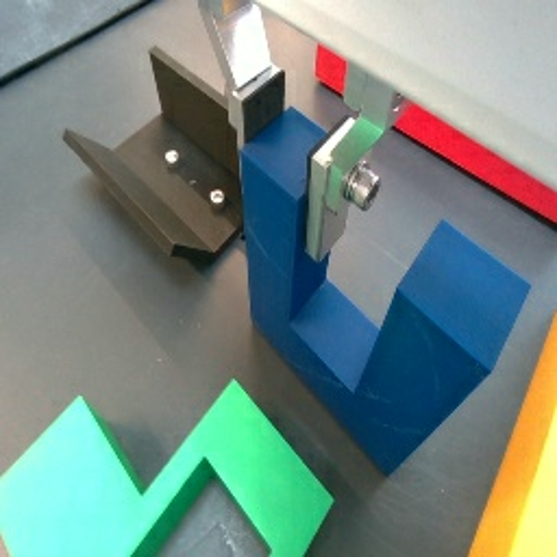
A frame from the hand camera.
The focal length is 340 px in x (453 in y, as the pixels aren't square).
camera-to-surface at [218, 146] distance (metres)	0.255
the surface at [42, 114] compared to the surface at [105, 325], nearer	surface at [105, 325]
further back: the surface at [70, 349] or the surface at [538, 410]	surface at [70, 349]
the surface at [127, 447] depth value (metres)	0.180
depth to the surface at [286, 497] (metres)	0.143
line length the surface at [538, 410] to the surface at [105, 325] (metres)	0.244
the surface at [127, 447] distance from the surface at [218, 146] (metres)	0.164
